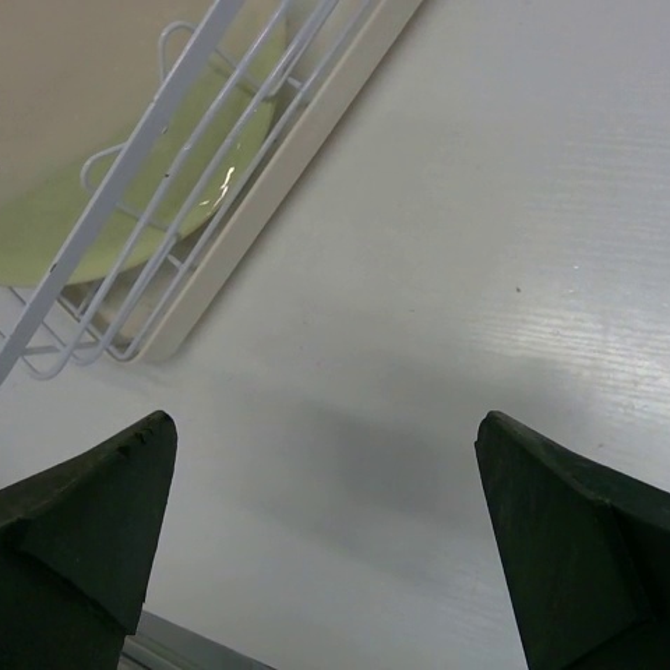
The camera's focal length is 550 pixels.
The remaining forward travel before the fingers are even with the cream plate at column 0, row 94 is 5.1 in.
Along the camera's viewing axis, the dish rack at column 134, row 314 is 11.9 in out.
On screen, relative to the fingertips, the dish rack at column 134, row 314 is higher.
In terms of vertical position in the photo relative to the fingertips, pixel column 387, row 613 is further down.
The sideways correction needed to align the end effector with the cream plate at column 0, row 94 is 4.9 in left.
